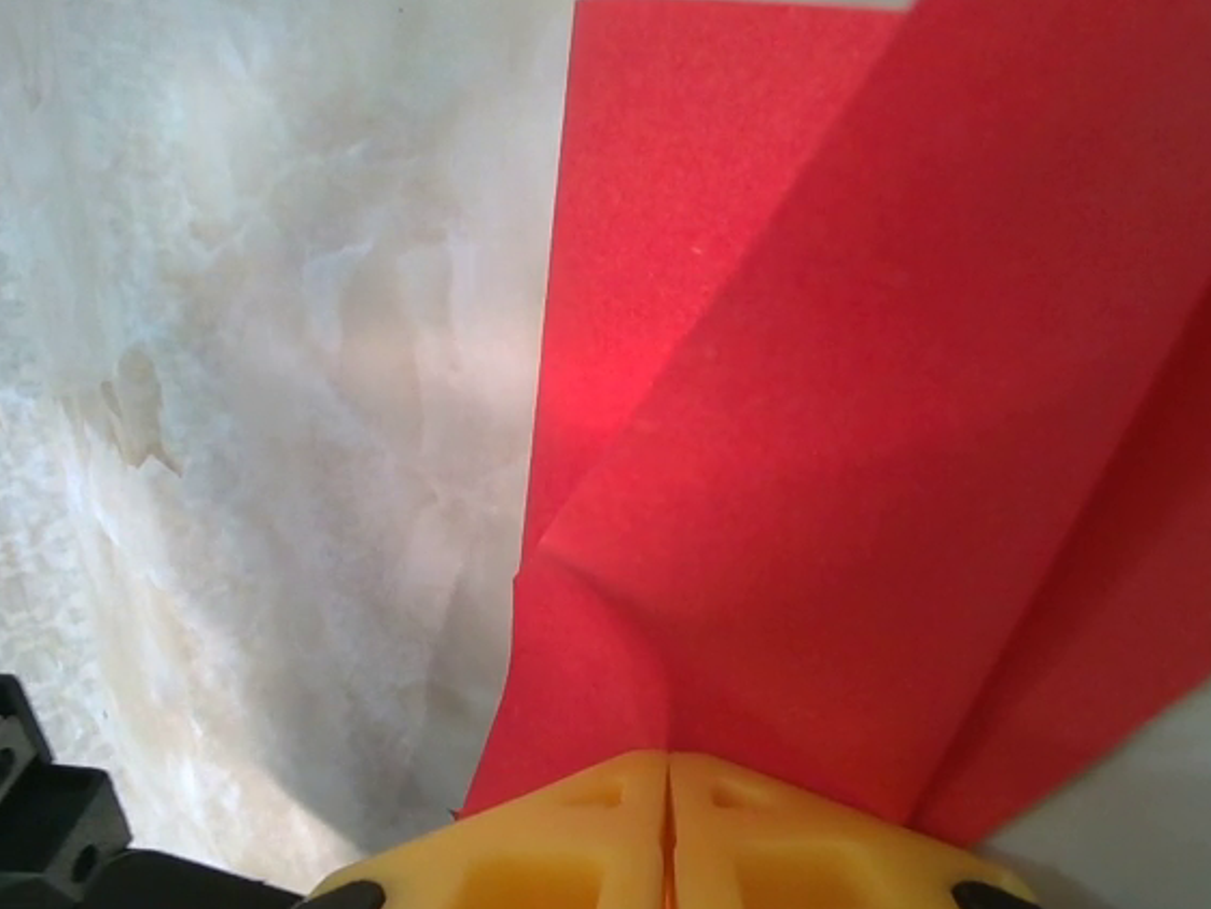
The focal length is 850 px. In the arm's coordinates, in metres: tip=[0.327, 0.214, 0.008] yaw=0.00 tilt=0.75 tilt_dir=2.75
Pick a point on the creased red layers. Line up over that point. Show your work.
Creased red layers: at (843, 378)
Going straight down, the gripper lands at: (681, 789)
Gap right in the picture ~ 0.020 m
Gap up in the picture ~ 0.046 m
Picture right, in the arm's axes = (cos(yaw), sin(yaw)) = (cos(0.00), sin(0.00)) = (1.000, 0.000)
Picture up, in the arm's axes = (-sin(yaw), cos(yaw)) = (0.000, 1.000)
Move = gap right * picture right + gap up * picture up = 0.020 * (1.000, 0.000) + 0.046 * (0.000, 1.000) = (0.020, 0.046) m
Target = tip + move = (0.327, 0.214) + (0.020, 0.046) = (0.347, 0.260) m
Distance to move = sqrt(0.020**2 + 0.046**2) = 0.050 m
Already lined up (within 0.02 m)? 0.050 >= 0.02, so no
